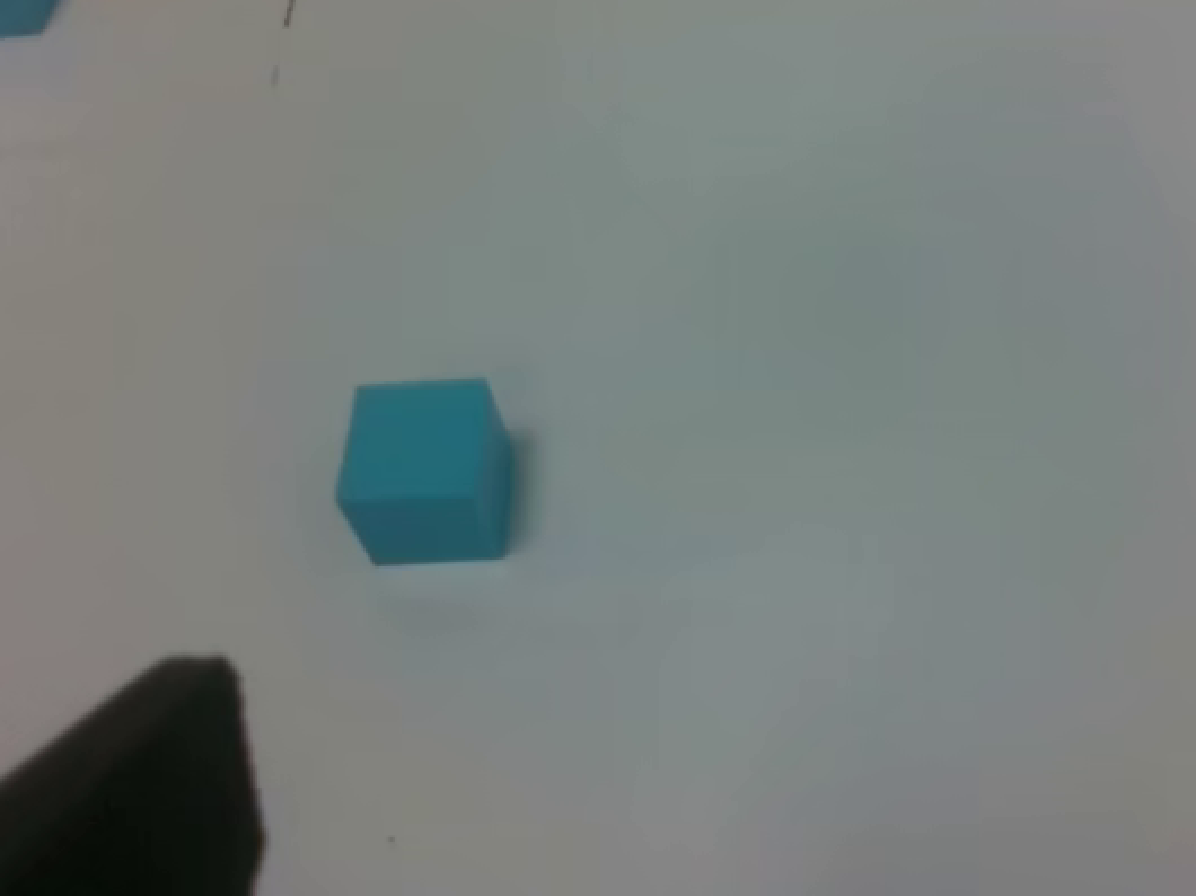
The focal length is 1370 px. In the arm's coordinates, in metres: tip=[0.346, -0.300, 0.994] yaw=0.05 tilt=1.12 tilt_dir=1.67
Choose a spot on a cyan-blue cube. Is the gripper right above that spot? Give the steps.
Cyan-blue cube: at (427, 470)
Going straight down, the gripper lands: below the picture
Error right in the picture ≈ -0.089 m
Error up in the picture ≈ 0.180 m
Picture right, in the arm's axes = (cos(yaw), sin(yaw)) = (cos(0.05), sin(0.05)) = (0.999, 0.050)
Picture up, in the arm's axes = (-sin(yaw), cos(yaw)) = (-0.050, 0.999)
Move = error right × picture right + error up × picture up = -0.089 × (0.999, 0.050) + 0.180 × (-0.050, 0.999) = (-0.098, 0.175) m
Goal = tip + move = (0.346, -0.300) + (-0.098, 0.175) = (0.248, -0.125) m
Length of the move = √((-0.098)² + 0.175²) = 0.201 m
Lined up (within 0.02 m)? 0.201 ≥ 0.02, so no
